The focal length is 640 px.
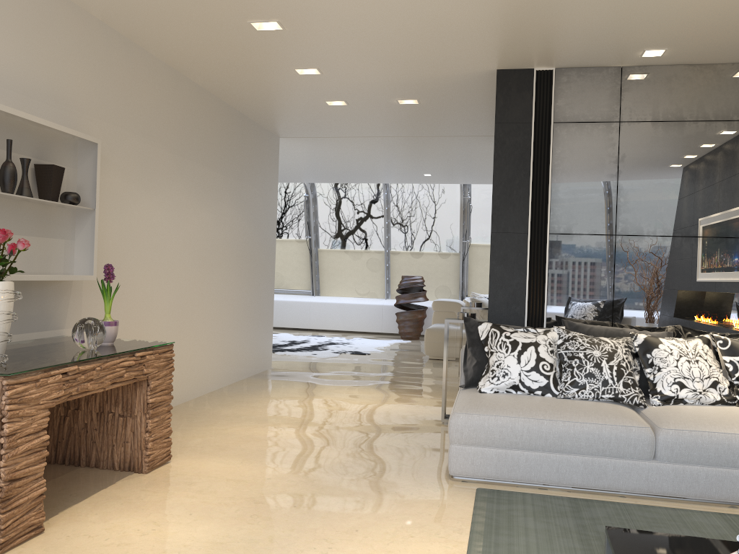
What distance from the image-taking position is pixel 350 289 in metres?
13.6

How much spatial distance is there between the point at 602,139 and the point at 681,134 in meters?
0.57

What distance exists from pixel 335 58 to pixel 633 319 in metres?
3.07

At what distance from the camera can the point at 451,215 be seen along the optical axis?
42.0 ft

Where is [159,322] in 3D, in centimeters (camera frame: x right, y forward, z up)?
(-174, 533, -38)

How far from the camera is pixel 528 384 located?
4216 millimetres

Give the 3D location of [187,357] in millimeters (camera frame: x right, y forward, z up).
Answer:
(-1659, 5826, -733)

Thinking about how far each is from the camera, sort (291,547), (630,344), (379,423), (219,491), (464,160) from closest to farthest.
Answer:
(291,547), (219,491), (630,344), (379,423), (464,160)

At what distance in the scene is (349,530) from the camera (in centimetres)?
303

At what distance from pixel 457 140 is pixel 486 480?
4.97 m

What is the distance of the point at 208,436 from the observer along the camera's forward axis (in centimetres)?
464

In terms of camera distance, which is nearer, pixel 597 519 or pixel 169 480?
pixel 597 519

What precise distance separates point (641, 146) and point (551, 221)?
2.86 ft

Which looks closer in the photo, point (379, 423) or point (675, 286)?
point (675, 286)

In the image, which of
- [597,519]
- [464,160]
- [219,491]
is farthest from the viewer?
[464,160]

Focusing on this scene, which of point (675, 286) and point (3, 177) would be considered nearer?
point (3, 177)

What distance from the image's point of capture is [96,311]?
14.7ft

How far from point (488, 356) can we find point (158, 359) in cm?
218

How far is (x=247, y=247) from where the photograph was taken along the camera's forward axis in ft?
23.5

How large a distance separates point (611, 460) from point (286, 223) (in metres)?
10.6

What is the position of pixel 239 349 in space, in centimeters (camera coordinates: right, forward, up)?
(-142, 703, -80)

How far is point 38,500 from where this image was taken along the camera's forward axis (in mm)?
2842

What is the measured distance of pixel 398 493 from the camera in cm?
357
